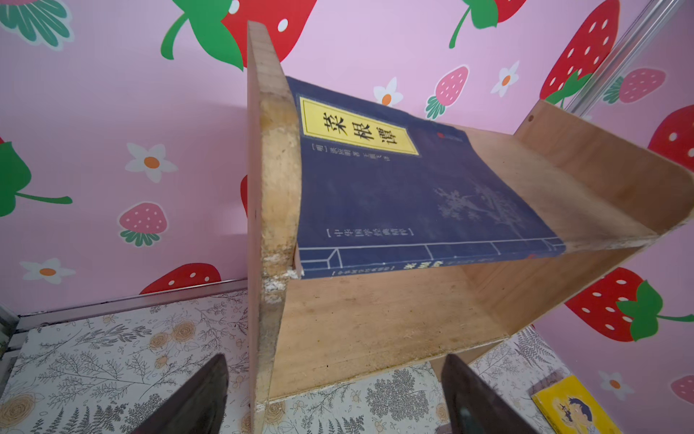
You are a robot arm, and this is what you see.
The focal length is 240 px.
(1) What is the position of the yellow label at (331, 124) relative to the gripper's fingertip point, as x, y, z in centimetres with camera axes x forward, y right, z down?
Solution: (6.9, -0.3, -11.6)
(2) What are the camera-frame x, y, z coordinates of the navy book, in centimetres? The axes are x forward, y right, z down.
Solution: (14.4, 4.1, -1.4)
